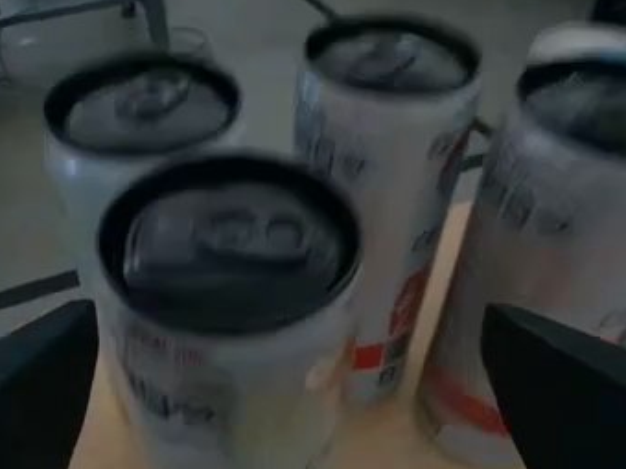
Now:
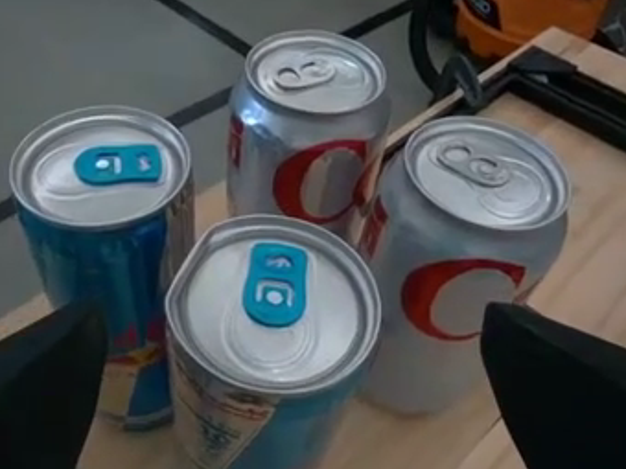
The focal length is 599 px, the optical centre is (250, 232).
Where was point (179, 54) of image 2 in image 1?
hidden
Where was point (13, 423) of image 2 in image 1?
on the gripper
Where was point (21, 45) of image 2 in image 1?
[267, 95]
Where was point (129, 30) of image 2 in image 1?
hidden
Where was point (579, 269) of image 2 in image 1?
out of view
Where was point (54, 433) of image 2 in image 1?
on the gripper
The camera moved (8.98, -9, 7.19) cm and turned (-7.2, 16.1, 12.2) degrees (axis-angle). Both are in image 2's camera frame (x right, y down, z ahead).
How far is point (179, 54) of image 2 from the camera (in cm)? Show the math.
Same point in image 1: hidden, so can't triangulate
Estimated depth ≈ 199.0 cm
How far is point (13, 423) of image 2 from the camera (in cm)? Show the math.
Same point in image 1: it moves with the camera, so can't triangulate
Estimated depth ≈ 7.4 cm
